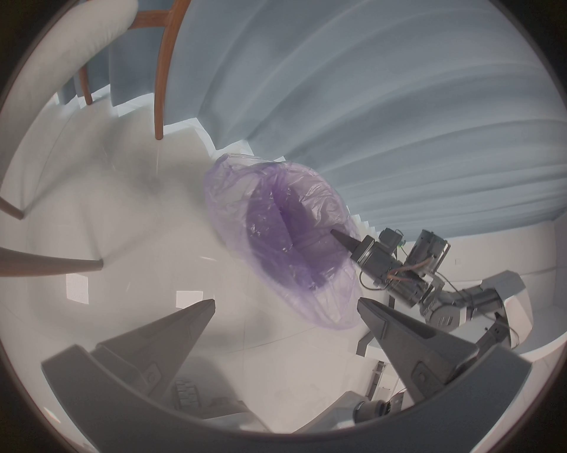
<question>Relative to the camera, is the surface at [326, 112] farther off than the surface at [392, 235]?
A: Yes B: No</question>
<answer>A</answer>
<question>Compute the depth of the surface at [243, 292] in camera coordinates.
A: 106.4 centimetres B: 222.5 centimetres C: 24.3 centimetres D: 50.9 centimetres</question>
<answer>D</answer>
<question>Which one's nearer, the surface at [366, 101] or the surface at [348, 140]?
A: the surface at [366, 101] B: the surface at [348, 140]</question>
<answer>A</answer>
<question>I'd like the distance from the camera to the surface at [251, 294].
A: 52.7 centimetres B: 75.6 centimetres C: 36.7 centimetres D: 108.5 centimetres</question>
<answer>A</answer>
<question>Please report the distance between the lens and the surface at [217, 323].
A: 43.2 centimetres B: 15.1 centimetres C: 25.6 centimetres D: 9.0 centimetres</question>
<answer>A</answer>
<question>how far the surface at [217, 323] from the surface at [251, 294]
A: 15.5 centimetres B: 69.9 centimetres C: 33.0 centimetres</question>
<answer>A</answer>
